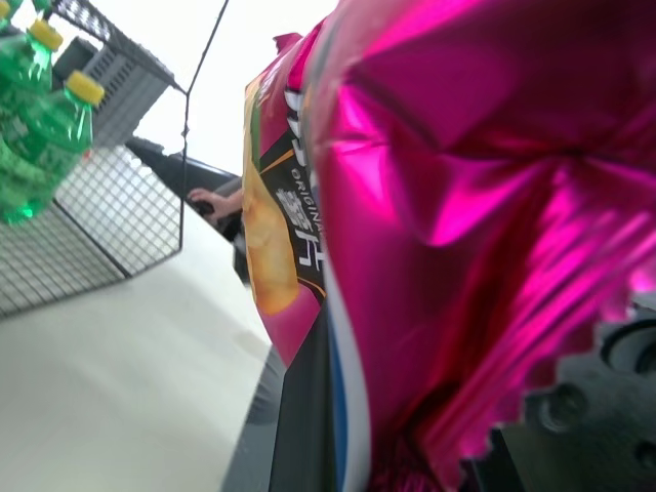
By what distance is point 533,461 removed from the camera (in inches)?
2.76

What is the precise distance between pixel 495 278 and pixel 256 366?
1.615 feet

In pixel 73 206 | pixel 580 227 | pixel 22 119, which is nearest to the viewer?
pixel 580 227

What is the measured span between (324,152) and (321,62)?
2.3 cm

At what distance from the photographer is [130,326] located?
403mm

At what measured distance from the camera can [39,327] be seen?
0.32m

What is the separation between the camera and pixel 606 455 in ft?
0.21

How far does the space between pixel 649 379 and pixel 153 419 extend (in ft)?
1.15

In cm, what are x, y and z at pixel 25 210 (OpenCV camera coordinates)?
(-29.1, -3.8, 38.3)

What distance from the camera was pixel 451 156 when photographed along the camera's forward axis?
0.231 ft

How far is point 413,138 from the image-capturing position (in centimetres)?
7.2

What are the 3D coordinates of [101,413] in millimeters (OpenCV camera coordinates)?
(-170, 124, 301)

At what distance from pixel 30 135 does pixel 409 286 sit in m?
0.40

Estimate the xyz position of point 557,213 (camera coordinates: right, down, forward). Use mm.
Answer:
(36, -6, 64)

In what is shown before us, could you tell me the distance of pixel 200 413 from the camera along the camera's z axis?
0.38 meters

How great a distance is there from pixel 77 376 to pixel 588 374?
1.147ft

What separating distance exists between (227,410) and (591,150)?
1.365 feet

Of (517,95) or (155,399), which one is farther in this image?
(155,399)

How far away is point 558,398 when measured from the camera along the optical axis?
73 mm

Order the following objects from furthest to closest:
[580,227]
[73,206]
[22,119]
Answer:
[73,206] → [22,119] → [580,227]

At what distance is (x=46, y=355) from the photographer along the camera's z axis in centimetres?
30.6

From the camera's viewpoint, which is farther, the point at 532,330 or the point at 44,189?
the point at 44,189
